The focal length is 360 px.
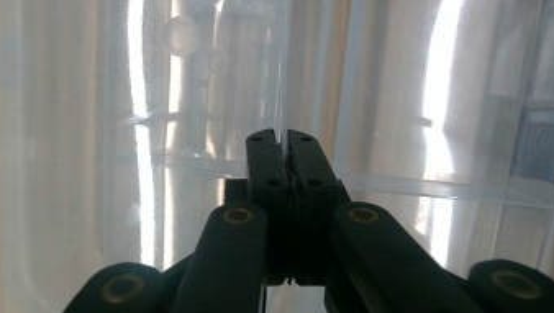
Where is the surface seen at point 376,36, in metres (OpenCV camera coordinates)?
(0.061, -0.075, 0.229)

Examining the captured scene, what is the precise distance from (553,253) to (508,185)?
0.056 metres

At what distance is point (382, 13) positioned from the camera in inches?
8.89

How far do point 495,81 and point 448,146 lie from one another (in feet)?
0.163

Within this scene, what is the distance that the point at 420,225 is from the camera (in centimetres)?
24.3

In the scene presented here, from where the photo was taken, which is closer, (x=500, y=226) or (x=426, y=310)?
(x=426, y=310)

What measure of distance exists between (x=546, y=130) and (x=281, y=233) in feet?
0.754

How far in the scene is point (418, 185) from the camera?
0.241 meters

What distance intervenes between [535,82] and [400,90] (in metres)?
0.082

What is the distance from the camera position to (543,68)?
23.2 cm

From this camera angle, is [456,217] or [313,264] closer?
[313,264]

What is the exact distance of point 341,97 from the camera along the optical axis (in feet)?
0.766

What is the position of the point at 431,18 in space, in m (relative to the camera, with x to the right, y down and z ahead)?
(0.096, -0.086, 0.230)

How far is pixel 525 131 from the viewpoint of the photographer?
0.782 ft

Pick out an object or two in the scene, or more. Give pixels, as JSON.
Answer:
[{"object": "lid", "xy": [287, 63]}]

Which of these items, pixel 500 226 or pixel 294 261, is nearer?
pixel 294 261

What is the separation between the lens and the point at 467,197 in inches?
9.52

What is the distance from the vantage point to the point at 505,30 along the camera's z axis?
232 mm
